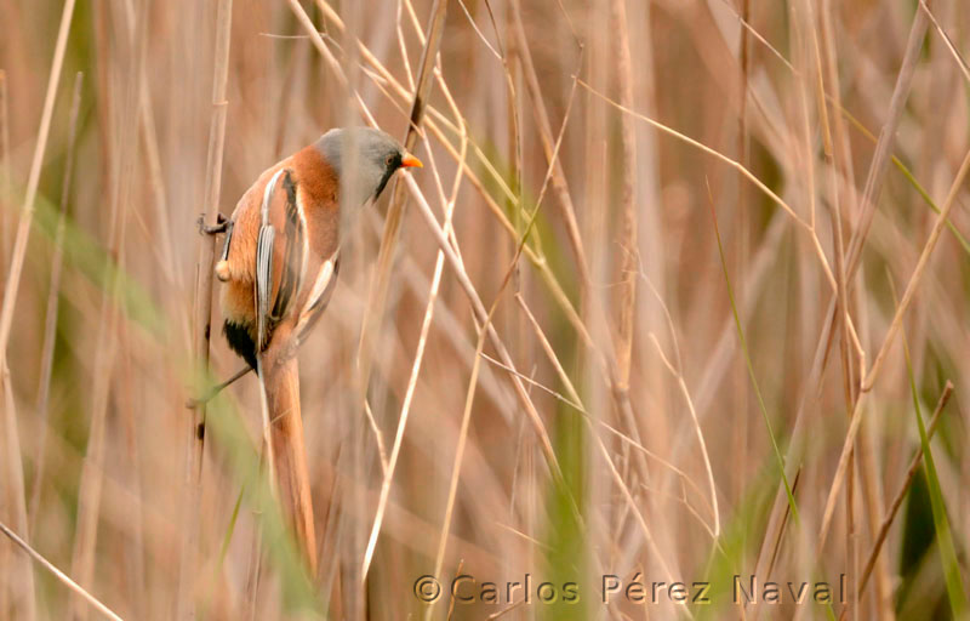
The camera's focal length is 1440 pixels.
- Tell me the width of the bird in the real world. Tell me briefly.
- Somewhere near 4.2 centimeters.
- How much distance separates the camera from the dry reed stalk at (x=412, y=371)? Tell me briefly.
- 47.6 centimeters, roughly.
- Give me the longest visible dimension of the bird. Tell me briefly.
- close to 15.6 centimeters
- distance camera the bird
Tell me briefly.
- Close to 51.9 centimeters.
